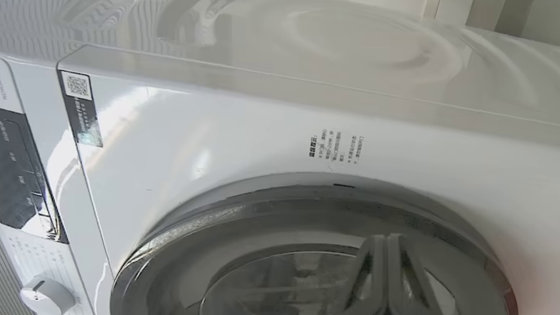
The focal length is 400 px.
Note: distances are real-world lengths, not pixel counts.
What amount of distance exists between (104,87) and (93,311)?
318mm

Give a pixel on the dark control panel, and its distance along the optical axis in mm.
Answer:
(3,162), 454 mm

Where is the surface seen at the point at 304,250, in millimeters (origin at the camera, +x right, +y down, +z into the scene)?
(25, 99, 430)

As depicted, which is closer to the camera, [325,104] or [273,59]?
[325,104]

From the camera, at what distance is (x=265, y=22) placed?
0.54 metres

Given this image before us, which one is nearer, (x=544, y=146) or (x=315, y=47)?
(x=544, y=146)

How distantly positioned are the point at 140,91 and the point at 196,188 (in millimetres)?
102

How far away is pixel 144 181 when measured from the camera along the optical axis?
0.42m

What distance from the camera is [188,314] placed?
507 millimetres

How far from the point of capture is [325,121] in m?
0.36

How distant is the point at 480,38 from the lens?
0.62m

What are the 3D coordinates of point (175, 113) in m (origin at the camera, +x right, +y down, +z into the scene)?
(-0.089, -0.038, 0.381)

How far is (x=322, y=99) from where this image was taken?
373 mm

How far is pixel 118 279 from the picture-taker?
45.3 centimetres

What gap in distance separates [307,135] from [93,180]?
0.22 m

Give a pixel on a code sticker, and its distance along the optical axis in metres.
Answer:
(77,85), 0.388 metres

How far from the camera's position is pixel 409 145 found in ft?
1.16

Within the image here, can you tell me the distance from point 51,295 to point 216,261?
0.23 metres

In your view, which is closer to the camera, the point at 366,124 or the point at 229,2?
the point at 366,124
